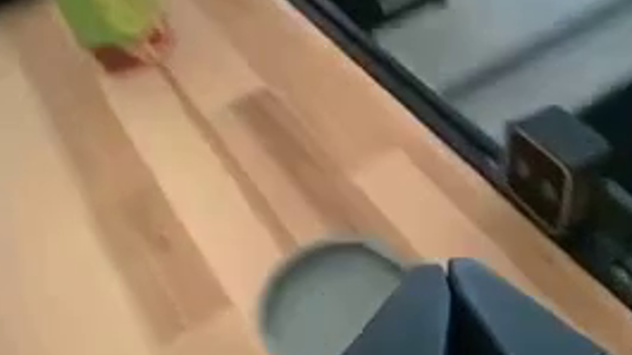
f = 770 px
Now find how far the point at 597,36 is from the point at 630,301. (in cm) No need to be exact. 157
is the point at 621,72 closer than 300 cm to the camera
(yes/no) yes
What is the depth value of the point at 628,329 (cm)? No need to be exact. 32
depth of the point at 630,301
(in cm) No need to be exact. 33
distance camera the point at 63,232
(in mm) 428
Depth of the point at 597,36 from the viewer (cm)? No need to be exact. 176
